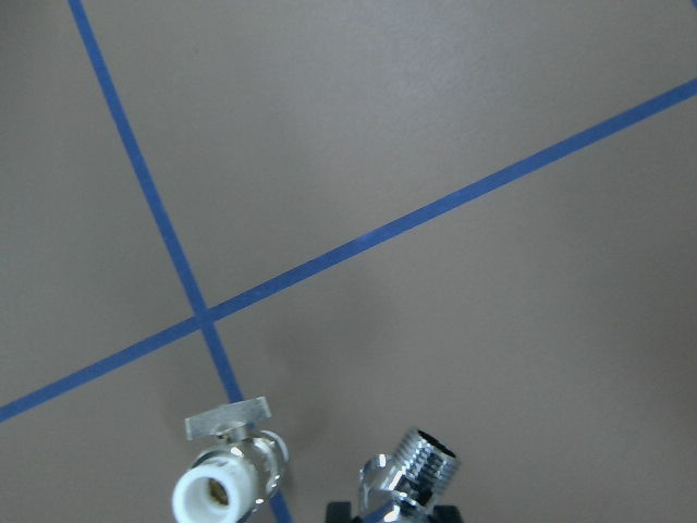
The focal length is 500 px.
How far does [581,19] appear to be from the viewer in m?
0.339

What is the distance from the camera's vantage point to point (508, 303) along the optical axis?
0.320 m

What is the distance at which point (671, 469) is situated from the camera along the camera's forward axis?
0.296 metres

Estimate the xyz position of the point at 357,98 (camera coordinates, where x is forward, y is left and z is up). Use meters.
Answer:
(0.351, -0.006, 0.112)

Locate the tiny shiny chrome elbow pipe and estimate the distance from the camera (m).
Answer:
[411, 482], 0.136 m

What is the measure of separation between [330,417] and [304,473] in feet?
0.128

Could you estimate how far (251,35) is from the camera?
1.206ft

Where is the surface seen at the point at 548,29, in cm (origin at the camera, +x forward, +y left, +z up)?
(34.0, -13.6, 15.6)

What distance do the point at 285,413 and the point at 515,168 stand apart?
221 mm

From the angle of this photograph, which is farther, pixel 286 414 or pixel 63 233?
pixel 63 233

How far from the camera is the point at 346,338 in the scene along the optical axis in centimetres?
33.0

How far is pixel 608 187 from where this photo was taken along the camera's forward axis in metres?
0.322

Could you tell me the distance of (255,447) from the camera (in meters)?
0.282

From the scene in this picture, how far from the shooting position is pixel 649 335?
1.010 ft

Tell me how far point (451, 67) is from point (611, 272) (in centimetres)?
17.2

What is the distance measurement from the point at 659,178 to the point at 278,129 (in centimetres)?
25.4

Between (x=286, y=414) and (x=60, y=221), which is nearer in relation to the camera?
(x=286, y=414)

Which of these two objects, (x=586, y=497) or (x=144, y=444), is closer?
(x=586, y=497)
